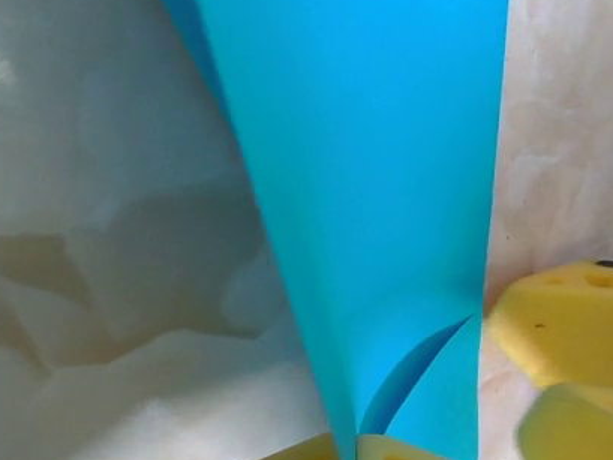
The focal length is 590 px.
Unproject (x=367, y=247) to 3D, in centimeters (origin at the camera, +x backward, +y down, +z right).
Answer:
(-10.8, 0.3, 1.1)

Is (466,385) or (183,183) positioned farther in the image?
(466,385)

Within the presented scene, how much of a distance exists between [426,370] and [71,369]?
7.9cm

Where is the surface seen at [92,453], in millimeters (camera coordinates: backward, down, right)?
(-94, 35, -33)

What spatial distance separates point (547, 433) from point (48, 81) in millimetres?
90

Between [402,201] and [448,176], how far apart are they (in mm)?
15

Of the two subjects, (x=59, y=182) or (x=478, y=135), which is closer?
(x=59, y=182)

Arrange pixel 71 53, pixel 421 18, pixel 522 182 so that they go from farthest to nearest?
pixel 522 182, pixel 421 18, pixel 71 53

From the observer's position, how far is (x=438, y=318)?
0.132 meters

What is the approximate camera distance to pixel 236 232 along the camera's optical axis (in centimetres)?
9.7

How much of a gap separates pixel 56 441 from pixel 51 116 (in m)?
0.048

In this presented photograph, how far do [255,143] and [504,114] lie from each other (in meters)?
0.068

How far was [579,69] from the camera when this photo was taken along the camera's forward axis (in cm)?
14.4

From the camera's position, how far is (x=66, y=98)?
0.076 metres

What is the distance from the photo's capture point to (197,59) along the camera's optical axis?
0.273 ft

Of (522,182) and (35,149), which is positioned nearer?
(35,149)

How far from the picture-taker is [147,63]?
0.264 feet

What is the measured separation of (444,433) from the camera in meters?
0.151

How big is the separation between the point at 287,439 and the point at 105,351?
0.047 m

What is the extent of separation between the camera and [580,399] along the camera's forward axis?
0.089 m

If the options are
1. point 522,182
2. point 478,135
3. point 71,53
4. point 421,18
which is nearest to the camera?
point 71,53

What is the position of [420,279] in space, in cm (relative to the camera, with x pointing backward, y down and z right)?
(-12.2, 1.0, 2.4)

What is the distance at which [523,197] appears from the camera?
146 millimetres
